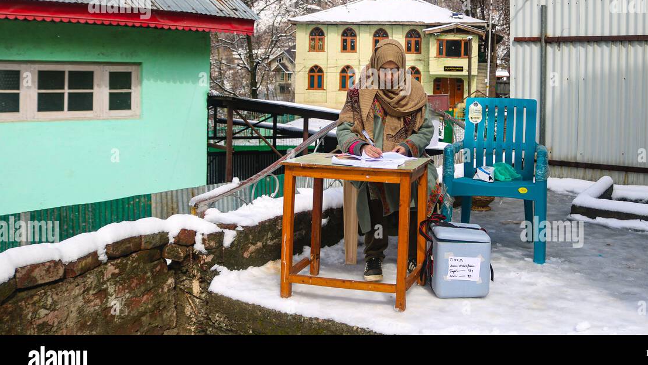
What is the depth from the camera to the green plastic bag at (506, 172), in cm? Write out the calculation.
Opposite edges: (492, 174), (520, 175)
Real size parallel to the image plane ≈ 23.0 cm
Apparent size = √((520 − 492)² + (175 − 174)²) = 28 px
Focal length ≈ 570 px
Distance from the camera = focal length × real size / apparent size = 570 × 23.0 / 28 = 468.2 cm
